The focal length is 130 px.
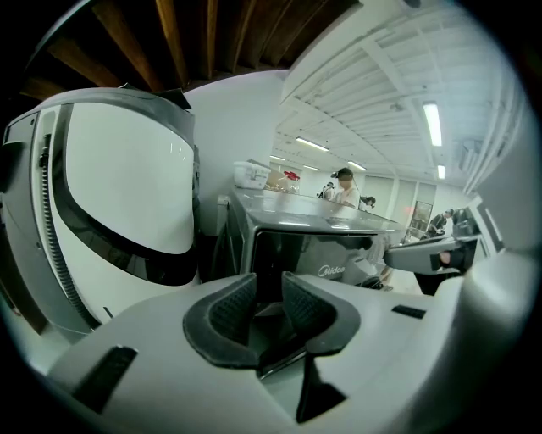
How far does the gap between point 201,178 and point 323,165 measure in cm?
539.8

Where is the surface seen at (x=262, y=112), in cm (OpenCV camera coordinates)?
(-8.7, -127.1, 133.0)

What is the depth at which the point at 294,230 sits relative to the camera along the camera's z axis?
0.127 metres

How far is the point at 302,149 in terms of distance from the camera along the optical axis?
4.415 m

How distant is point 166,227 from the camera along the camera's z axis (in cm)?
23.3

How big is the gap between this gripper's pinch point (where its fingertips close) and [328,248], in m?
0.060

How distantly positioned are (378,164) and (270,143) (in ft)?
16.752

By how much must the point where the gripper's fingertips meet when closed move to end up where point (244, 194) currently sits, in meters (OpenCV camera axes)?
(-0.067, -0.100, 0.177)

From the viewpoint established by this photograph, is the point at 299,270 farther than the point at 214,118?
No

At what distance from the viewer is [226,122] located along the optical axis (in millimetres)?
1180

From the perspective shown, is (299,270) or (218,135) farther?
(218,135)

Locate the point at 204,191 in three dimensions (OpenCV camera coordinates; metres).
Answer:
(-0.739, -0.257, 1.335)

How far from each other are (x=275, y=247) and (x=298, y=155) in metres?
5.597

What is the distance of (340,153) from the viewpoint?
4.142 meters

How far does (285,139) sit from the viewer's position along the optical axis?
3.927 meters

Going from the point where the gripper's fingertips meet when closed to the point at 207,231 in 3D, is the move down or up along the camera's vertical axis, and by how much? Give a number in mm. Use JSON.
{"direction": "down", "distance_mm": 161}

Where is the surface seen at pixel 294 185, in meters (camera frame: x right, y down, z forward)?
(0.197, -0.240, 1.008)

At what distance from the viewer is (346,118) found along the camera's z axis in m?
2.115

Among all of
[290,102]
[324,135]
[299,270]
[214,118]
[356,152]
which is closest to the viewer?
[299,270]

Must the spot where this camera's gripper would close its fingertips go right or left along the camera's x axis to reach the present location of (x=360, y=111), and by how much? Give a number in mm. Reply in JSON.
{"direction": "right", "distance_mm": 1719}

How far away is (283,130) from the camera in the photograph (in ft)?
11.523

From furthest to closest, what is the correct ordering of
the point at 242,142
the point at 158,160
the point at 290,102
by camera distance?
the point at 290,102, the point at 242,142, the point at 158,160

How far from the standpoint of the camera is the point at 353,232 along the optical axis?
13.5 cm

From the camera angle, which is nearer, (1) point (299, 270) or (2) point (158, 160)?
(1) point (299, 270)

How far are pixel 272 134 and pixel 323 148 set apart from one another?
2.997 meters

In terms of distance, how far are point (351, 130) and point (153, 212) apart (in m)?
3.883

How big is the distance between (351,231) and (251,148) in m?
1.572
